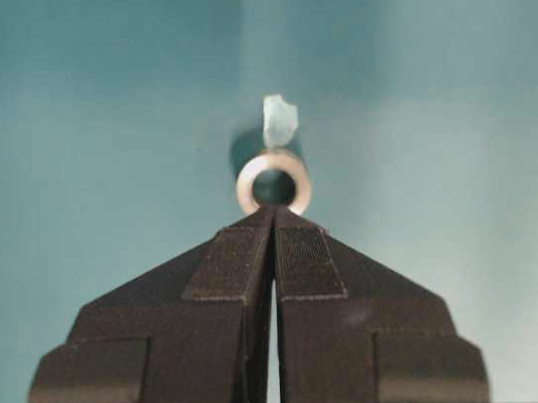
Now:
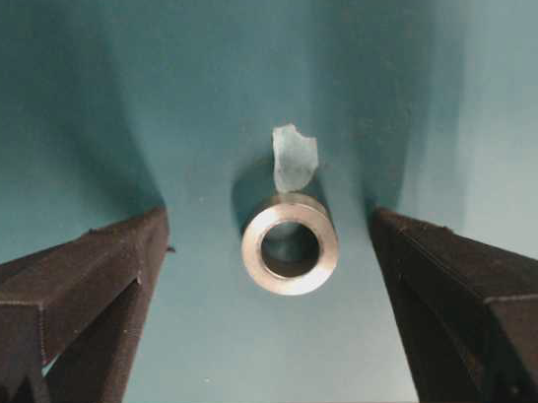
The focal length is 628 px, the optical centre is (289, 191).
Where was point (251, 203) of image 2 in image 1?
[245, 155]
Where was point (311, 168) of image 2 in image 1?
[293, 129]
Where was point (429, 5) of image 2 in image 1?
[385, 6]
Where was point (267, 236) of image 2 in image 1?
[256, 180]
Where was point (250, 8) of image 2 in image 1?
[249, 3]
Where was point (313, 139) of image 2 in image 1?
[295, 106]
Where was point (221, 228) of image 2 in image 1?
[220, 174]
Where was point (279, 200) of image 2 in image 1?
[267, 152]
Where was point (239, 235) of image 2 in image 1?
[235, 178]
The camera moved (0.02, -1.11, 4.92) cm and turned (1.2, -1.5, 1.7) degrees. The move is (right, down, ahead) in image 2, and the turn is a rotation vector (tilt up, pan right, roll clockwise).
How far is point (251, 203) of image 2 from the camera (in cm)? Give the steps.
Same point in image 1: (245, 155)
Lens distortion: small
With the camera's turn undone = (245, 155) rotated by (-1.2, 1.5, -1.7) degrees = (261, 169)
Disparity in y = 169 - 203 = -34 px
Pixels from centre = 169 - 191 = -22 px
Depth = (focal length × move down - pixels from centre × move ahead) / disparity = (628 × (-1.11) - (-22) × 4.92) / (-34) = (-697.08 - (-108.24)) / (-34) = -588.84 / (-34) = 17.3 cm
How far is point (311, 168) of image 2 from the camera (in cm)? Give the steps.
Same point in image 1: (293, 129)
Lens distortion: small
With the camera's turn undone = (293, 129) rotated by (-1.2, 1.5, -1.7) degrees = (308, 142)
Disparity in y = 142 - 168 = -26 px
Pixels from centre = 142 - 191 = -49 px
Depth = (focal length × move down - pixels from centre × move ahead) / disparity = (628 × (-1.11) - (-49) × 4.92) / (-26) = (-697.08 - (-241.08)) / (-26) = -456 / (-26) = 17.5 cm
